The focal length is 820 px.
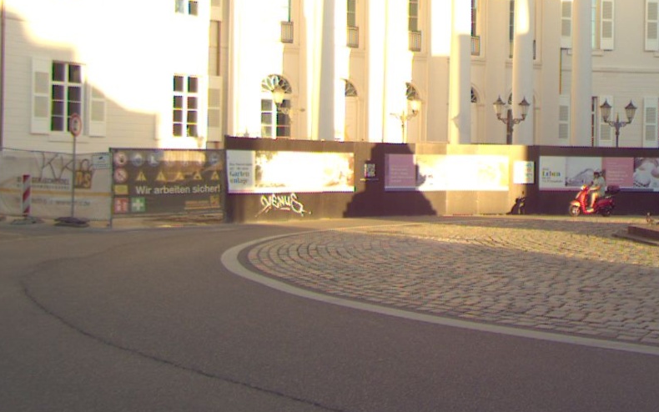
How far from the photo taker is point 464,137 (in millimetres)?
34882

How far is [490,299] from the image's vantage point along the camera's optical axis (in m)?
8.35

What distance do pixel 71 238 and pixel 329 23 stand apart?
58.9ft

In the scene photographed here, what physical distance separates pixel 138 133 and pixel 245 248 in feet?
71.8

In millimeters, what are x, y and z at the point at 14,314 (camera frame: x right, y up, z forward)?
(-2924, -963, 8361)

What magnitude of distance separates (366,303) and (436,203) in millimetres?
21837

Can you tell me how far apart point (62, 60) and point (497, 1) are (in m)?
19.4

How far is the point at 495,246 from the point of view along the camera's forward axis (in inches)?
527

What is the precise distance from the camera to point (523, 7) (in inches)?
1386

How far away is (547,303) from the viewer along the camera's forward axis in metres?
8.06

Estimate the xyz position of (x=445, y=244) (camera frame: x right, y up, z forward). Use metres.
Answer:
(1.98, -0.64, 13.93)

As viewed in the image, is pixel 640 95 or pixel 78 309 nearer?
pixel 78 309

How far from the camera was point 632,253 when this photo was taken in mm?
11847

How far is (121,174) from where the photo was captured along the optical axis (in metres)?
23.5

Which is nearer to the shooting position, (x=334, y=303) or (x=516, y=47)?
(x=334, y=303)

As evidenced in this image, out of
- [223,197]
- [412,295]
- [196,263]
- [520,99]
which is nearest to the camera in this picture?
[412,295]

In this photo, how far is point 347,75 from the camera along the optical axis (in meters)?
37.4

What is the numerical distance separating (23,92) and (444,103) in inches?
699

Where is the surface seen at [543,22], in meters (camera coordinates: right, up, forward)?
(10.53, 8.71, 39.18)

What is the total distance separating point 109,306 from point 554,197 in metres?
24.8

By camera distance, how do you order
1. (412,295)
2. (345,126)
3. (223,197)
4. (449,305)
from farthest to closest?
(345,126) → (223,197) → (412,295) → (449,305)

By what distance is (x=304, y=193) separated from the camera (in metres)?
27.4

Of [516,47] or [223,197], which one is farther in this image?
[516,47]
